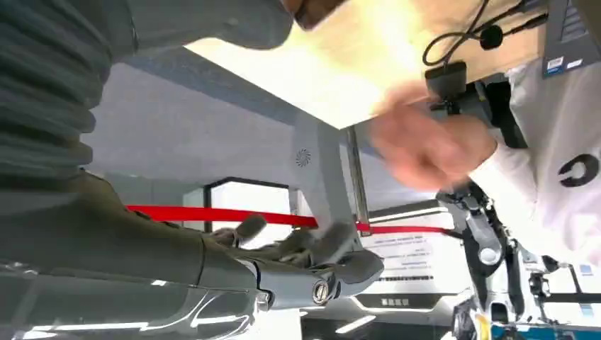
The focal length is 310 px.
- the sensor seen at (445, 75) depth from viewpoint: 16 inches
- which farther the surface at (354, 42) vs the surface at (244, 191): the surface at (244, 191)
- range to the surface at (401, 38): 14 inches
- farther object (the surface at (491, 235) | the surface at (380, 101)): the surface at (491, 235)
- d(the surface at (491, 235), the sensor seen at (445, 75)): 59 inches
